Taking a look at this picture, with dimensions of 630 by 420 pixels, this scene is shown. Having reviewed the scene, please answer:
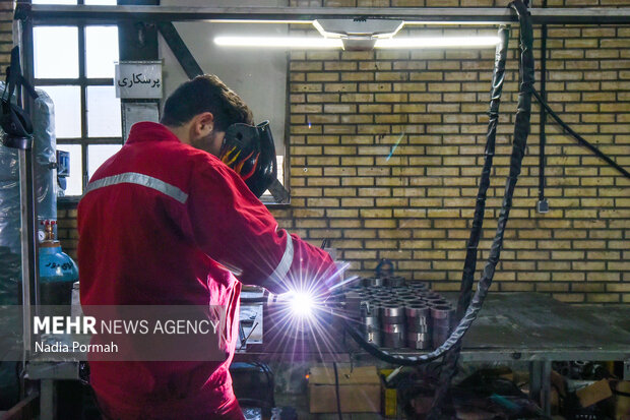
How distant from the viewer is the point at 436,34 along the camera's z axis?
4016 millimetres

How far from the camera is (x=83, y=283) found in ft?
5.05

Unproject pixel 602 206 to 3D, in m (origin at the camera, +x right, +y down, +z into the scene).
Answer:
(2.70, -0.03, 4.02)

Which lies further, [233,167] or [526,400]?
[526,400]

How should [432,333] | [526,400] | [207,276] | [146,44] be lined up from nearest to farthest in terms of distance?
1. [207,276]
2. [432,333]
3. [526,400]
4. [146,44]

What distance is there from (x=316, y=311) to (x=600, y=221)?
3289mm

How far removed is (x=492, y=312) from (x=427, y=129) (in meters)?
1.78

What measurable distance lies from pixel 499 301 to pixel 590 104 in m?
2.08

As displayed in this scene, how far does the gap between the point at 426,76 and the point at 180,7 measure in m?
2.57

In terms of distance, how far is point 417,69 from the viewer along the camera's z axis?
405cm

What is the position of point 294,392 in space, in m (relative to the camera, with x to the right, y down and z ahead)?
(-0.20, 1.72, 4.04)

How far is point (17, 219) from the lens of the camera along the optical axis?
10.6ft

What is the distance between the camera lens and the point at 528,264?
4055 mm

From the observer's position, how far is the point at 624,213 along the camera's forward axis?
4031 mm

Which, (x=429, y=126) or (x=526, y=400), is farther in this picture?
(x=429, y=126)

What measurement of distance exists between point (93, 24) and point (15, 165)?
6.10 ft

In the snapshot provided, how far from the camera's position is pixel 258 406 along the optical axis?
2992 mm

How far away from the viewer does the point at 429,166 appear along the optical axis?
160 inches

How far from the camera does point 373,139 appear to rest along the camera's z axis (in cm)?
407

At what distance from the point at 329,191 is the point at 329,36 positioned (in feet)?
6.71

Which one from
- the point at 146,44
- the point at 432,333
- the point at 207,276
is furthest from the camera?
the point at 146,44

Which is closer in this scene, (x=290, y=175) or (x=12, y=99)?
(x=12, y=99)

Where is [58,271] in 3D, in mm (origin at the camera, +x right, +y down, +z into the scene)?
(-1770, 421, 2951)
